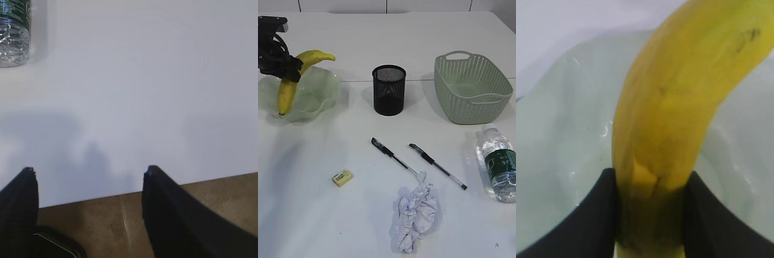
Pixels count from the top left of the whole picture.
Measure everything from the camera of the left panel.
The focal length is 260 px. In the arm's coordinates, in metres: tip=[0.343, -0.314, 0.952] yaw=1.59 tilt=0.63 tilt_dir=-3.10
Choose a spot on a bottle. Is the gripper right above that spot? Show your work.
Bottle: pixel (2, 22)
Going straight down, the gripper lands at: (88, 172)
Error right in the image ≈ -0.092 m
Error up in the image ≈ 0.160 m
Image right, in the arm's axes = (cos(yaw), sin(yaw)) = (cos(1.59), sin(1.59)) = (-0.019, 1.000)
Image up, in the arm's axes = (-sin(yaw), cos(yaw)) = (-1.000, -0.019)
Move = error right * image right + error up * image up = -0.092 * (-0.019, 1.000) + 0.160 * (-1.000, -0.019) = (-0.158, -0.095) m
New position = tip + move = (0.343, -0.314) + (-0.158, -0.095) = (0.185, -0.409) m
Length of the move = sqrt((-0.158)^2 + (-0.095)^2) = 0.184 m
Lined up (within 0.02 m)? 0.184 >= 0.02, so no
